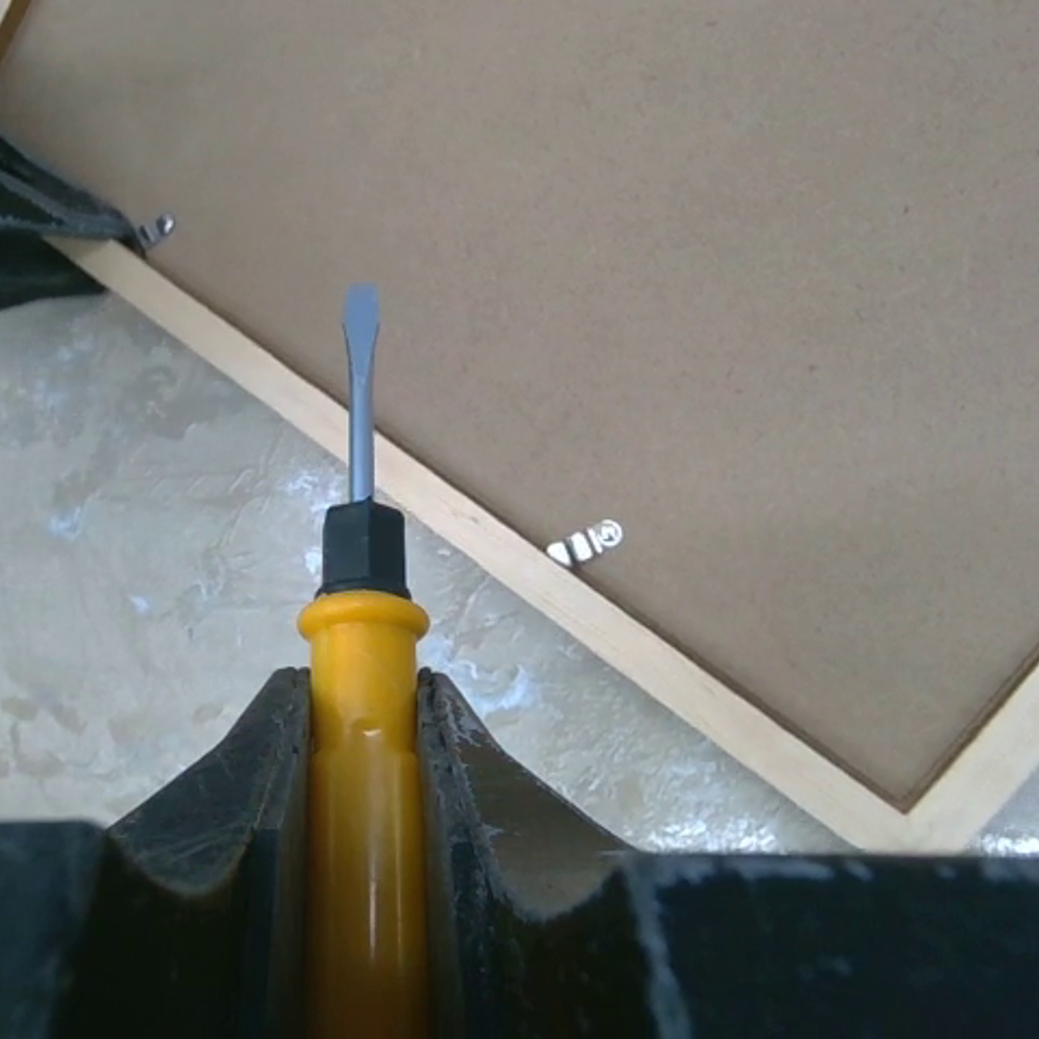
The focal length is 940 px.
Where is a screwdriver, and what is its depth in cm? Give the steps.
Position in the image: (360, 617)
Endpoints: (310, 661), (414, 661)
Span in pixels = 414 − 310 = 104 px
True span ≈ 1.5 cm
Depth = focal length × true span / span in pixels = 940 × 1.5 / 104 = 13.6 cm
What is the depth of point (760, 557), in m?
0.263
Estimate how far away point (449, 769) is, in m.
0.099
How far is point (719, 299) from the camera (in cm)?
26.7
